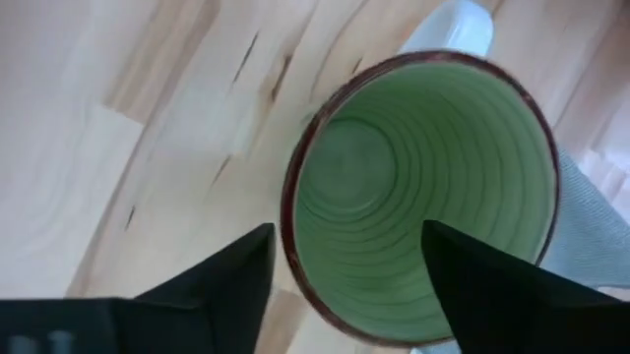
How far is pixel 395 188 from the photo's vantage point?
17.9 centimetres

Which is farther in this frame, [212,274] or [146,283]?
[146,283]

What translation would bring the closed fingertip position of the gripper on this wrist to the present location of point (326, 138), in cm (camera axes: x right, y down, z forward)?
(-0.6, -4.2, 6.6)

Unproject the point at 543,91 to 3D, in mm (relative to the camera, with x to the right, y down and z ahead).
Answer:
(141, -55, 198)

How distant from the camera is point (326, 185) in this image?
181mm

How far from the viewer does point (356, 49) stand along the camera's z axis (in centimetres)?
17.2

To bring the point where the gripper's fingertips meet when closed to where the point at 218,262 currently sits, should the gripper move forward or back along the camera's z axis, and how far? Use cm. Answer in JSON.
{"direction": "back", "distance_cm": 3.4}

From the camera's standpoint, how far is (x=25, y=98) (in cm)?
14.8

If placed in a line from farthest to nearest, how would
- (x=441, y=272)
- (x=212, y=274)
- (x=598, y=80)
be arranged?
(x=598, y=80)
(x=441, y=272)
(x=212, y=274)

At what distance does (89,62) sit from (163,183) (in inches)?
2.61

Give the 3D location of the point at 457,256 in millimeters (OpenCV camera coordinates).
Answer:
(37, 20, 84)

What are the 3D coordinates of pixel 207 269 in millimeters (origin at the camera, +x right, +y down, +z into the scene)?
(-25, 20, 71)

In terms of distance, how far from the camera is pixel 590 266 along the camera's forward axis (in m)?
0.198

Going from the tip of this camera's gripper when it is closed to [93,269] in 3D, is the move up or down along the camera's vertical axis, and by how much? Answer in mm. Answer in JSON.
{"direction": "down", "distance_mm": 29}

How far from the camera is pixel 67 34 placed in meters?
0.147

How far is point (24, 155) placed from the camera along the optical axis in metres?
0.153

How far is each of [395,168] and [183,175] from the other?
0.115 metres

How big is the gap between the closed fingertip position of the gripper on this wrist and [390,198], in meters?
0.077

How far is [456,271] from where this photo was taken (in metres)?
0.084

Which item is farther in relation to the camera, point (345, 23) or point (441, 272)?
point (345, 23)

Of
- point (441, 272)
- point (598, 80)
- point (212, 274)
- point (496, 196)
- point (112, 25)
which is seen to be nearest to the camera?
point (212, 274)

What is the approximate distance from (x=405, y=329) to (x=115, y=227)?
0.152 m

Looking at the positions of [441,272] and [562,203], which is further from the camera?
[562,203]

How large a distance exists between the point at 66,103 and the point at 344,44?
14.1cm

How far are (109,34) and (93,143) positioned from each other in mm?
53

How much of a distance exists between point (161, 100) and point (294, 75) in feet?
0.225

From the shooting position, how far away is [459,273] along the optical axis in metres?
0.083
